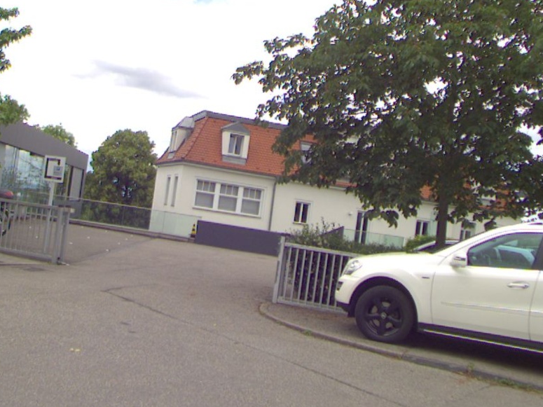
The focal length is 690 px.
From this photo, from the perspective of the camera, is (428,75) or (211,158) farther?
(211,158)

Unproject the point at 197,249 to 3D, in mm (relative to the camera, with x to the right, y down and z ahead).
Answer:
(-2847, 1659, 25875)

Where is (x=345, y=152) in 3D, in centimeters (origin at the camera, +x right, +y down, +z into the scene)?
(129, -90, 1281)

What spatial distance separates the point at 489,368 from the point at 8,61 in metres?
9.64

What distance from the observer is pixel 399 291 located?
30.0 feet

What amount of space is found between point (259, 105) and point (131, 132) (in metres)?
59.9

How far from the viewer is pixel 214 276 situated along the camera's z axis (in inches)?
630

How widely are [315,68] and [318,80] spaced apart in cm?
62

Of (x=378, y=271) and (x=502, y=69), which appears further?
(x=502, y=69)

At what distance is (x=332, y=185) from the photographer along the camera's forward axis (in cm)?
1328

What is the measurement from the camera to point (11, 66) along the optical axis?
1277cm

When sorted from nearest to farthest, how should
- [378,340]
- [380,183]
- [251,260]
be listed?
[378,340] < [380,183] < [251,260]

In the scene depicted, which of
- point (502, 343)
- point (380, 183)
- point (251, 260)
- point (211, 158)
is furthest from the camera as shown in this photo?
point (211, 158)

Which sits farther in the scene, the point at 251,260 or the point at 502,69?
the point at 251,260

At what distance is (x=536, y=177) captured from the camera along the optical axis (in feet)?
39.0

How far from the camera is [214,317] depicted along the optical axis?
31.9ft

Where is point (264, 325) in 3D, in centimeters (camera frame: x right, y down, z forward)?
(-12, 162, 966)

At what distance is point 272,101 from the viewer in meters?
13.8

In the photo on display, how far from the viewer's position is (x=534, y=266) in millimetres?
8595

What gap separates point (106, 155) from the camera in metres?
68.5

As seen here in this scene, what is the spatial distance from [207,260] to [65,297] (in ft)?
39.0

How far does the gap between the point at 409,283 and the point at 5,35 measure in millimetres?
7979

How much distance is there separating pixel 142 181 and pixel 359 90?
192ft
